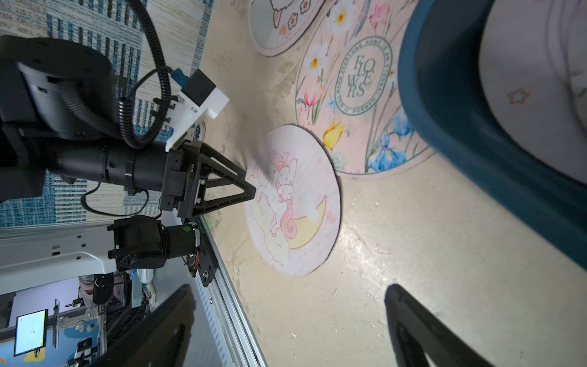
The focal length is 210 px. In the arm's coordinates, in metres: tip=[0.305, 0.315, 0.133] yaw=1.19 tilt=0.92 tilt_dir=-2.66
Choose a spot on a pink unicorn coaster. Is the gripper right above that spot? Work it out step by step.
Pink unicorn coaster: pixel (292, 212)
Where the gripper would land: (387, 253)
Offset right in the picture ≈ -0.116 m
Offset up in the picture ≈ 0.030 m
Picture right, in the arm's axes = (cos(yaw), sin(yaw)) = (cos(1.19), sin(1.19)) = (0.372, 0.928)
Picture up, in the arm's axes = (-sin(yaw), cos(yaw)) = (-0.928, 0.372)
Move = offset right × picture right + offset up × picture up = -0.116 × (0.372, 0.928) + 0.030 × (-0.928, 0.372) = (-0.071, -0.096) m
New position = tip + move = (0.305, 0.315) + (-0.071, -0.096) = (0.234, 0.219) m
Distance to move = √((-0.071)² + (-0.096)²) = 0.119 m
Lined up (within 0.02 m)? 0.119 ≥ 0.02, so no
